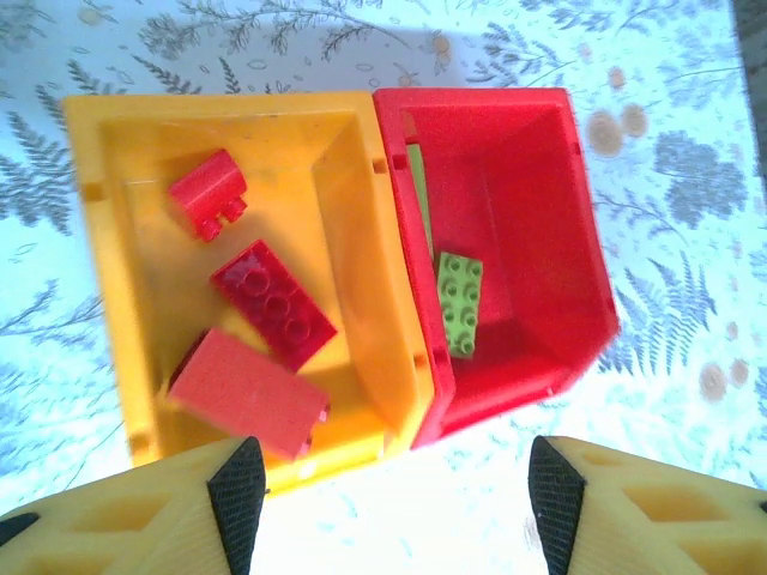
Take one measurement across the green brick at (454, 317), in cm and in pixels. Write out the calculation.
Real span ~ 6.3 cm
Edges: (451, 356), (461, 256)
Span in pixels = sqrt((461 - 451)**2 + (356 - 256)**2) = 100 px
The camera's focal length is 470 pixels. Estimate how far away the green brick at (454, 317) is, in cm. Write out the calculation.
Depth = focal length * real span / span in pixels = 470 * 6.3 / 100 = 29.6 cm
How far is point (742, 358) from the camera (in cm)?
42.8
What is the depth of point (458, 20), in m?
0.328
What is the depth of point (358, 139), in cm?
20.8
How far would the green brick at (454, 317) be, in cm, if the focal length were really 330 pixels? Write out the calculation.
Depth = focal length * real span / span in pixels = 330 * 6.3 / 100 = 20.8 cm
